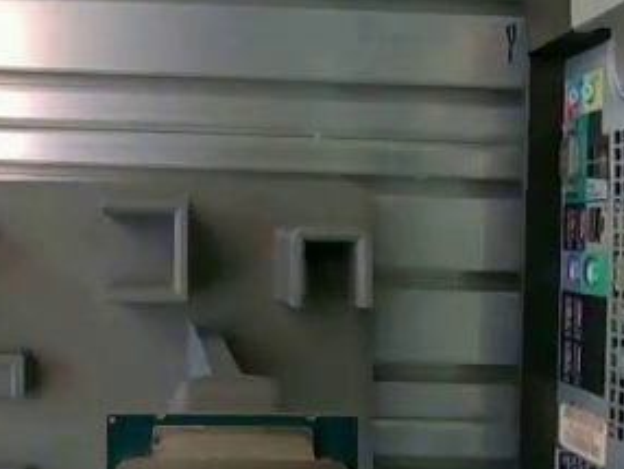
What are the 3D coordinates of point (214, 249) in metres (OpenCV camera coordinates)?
(-0.041, 0.006, 0.364)

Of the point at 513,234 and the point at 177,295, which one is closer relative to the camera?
the point at 177,295

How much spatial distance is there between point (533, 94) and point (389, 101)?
0.191 ft

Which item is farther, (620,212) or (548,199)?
(548,199)

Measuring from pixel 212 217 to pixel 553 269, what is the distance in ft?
0.463

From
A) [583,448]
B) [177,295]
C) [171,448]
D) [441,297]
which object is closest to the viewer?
[171,448]

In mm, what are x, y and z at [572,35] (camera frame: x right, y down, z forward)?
(97, -76, 343)

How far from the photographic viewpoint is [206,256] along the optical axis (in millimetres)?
363

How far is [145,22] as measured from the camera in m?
0.365

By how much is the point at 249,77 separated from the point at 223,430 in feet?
0.765

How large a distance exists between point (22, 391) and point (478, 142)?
219mm

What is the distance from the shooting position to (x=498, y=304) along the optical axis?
38.9 cm

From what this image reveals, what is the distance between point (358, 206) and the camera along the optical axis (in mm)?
375

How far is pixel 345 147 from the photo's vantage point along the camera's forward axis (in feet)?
1.244

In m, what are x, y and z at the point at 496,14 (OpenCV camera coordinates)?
(0.079, -0.096, 0.390)

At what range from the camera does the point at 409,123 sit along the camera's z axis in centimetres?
38.4

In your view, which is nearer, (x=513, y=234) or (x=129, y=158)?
(x=129, y=158)

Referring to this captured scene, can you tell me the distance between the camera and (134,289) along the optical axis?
1.049 feet

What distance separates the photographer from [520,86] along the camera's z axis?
0.391 meters

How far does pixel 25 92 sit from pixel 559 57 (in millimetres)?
224

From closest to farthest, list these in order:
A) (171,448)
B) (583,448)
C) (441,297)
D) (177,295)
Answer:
(171,448) < (177,295) < (583,448) < (441,297)

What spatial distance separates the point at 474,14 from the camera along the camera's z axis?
38.8 cm

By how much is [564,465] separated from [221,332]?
0.150 metres
